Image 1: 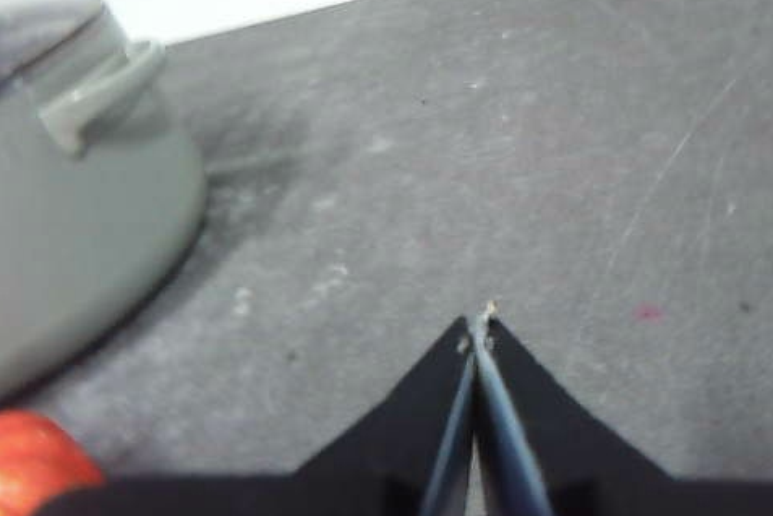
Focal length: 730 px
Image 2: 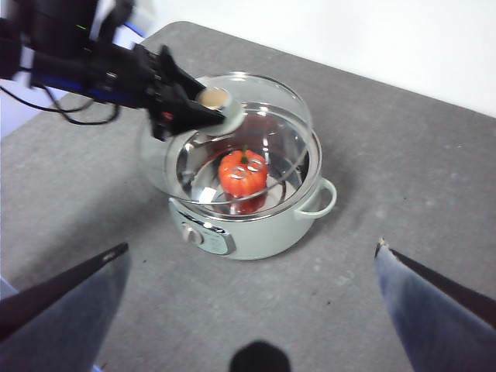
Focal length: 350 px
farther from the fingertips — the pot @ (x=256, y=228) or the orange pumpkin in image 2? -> the orange pumpkin
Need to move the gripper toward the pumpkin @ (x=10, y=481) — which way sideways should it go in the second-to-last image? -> left
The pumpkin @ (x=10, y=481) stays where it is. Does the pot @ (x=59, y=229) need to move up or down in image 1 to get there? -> down
